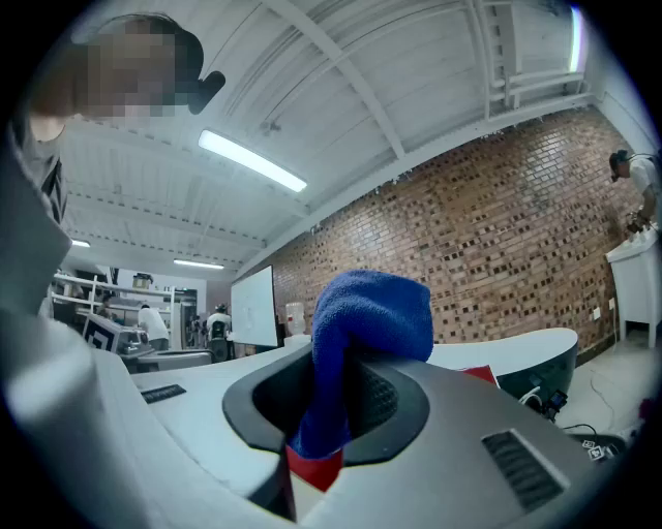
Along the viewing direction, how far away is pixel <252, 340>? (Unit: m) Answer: 2.0
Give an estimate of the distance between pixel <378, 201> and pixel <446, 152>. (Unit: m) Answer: 1.2
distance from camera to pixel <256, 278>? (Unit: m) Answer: 2.2
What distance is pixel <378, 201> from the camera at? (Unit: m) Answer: 2.0
